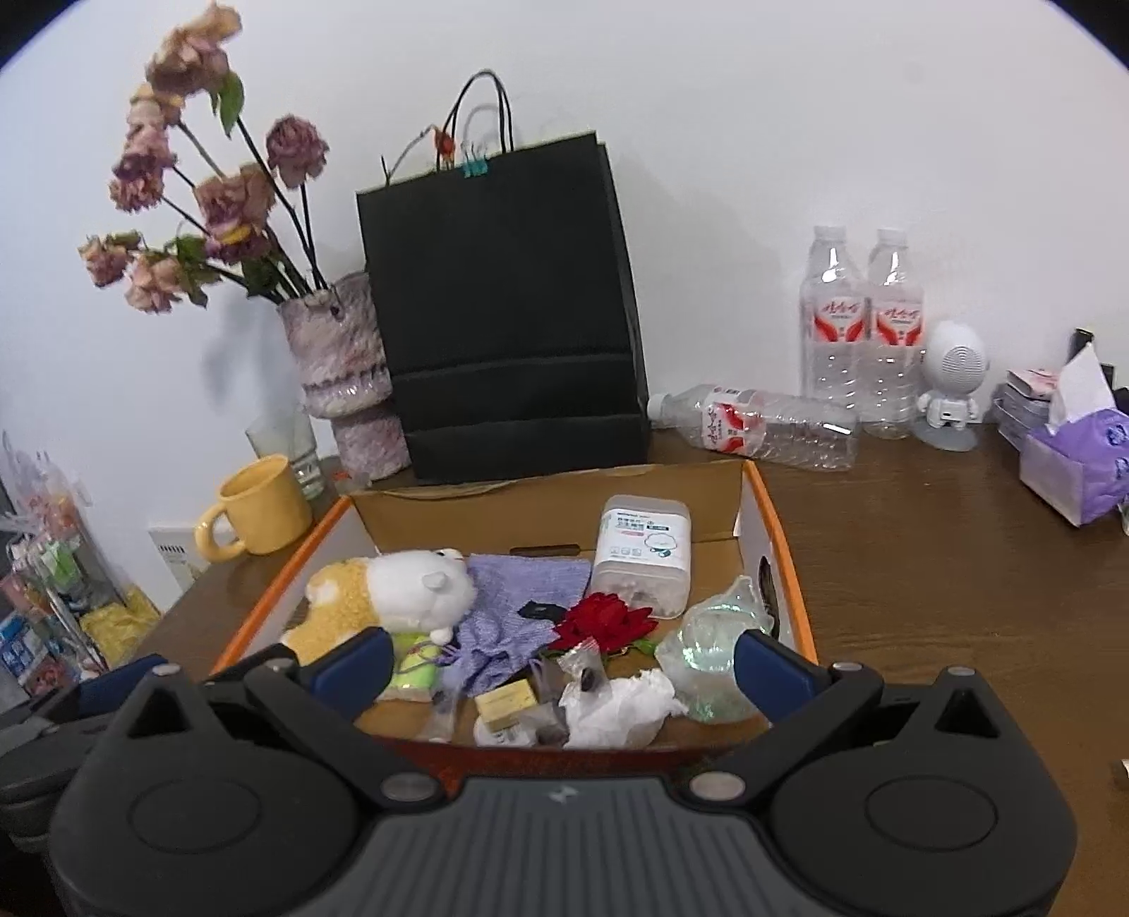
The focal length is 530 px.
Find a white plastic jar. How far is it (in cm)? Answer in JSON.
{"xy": [645, 554], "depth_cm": 33.4}
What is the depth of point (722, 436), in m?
0.500
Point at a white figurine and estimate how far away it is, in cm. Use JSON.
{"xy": [948, 386], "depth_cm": 43.6}
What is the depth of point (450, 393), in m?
0.516
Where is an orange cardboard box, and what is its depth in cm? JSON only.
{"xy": [780, 542], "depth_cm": 27.8}
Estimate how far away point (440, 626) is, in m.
0.319
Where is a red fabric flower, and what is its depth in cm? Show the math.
Location: (603, 621)
Edge pixels: (555, 625), (658, 623)
Span in the image = √((658 - 555)² + (625 - 623)²) = 103 px
Real span ≈ 6.4 cm
Depth = focal length · real span / span in the image = 530 · 6.4 / 103 = 32.9 cm
